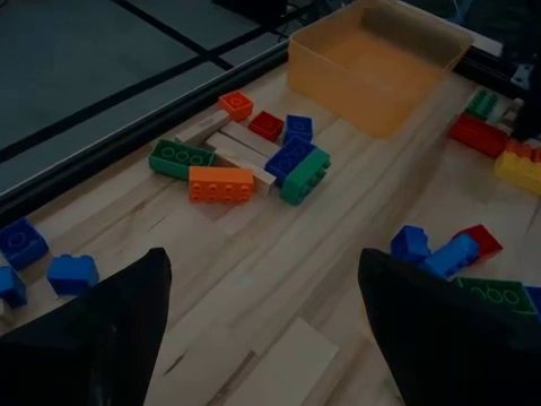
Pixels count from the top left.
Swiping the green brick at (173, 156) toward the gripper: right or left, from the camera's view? right
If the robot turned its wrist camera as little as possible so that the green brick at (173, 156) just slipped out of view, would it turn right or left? right
